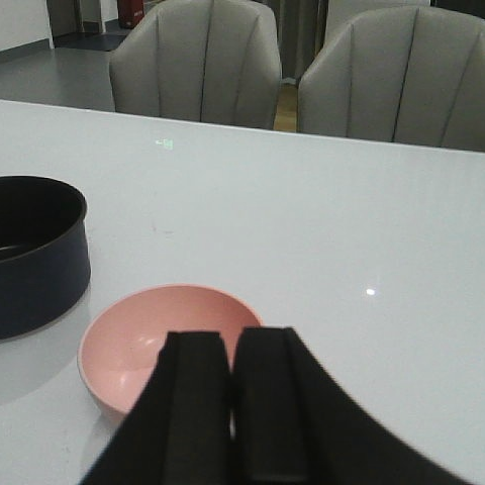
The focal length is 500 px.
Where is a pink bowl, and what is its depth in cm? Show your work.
Location: (153, 345)
Endpoints: (82, 377), (240, 301)
Span in the image = √((240 − 82)² + (377 − 301)²) = 175 px
Real span ≈ 13.5 cm
Depth = focal length × real span ÷ span in the image = 500 × 13.5 ÷ 175 = 38.6 cm
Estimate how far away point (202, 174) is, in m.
0.743
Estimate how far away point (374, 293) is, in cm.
49.8
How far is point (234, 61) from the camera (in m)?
1.334
